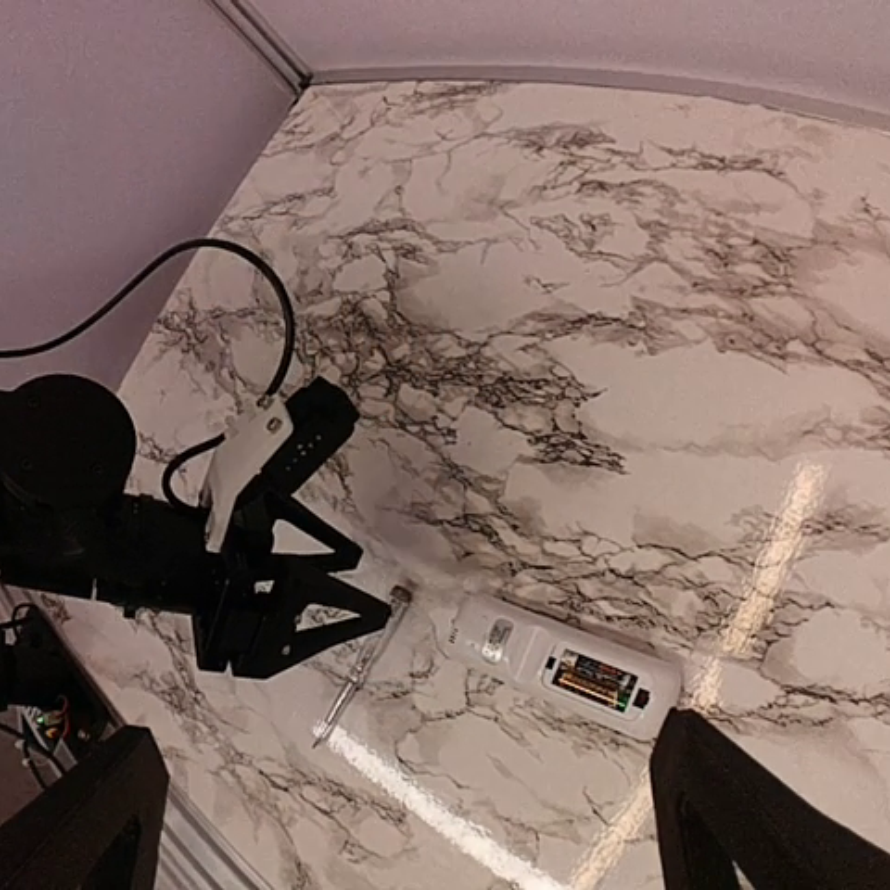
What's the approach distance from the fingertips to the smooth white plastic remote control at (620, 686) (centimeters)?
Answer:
16.1cm
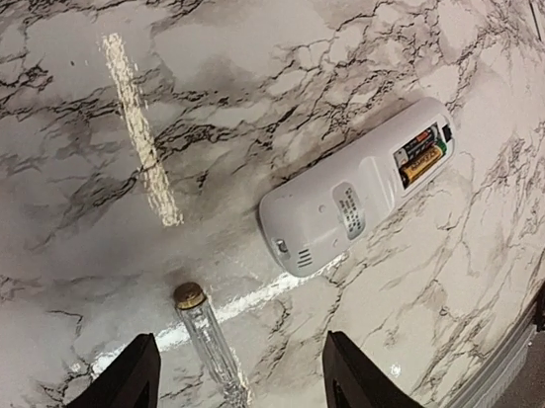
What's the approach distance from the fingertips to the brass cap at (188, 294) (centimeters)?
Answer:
4.0cm
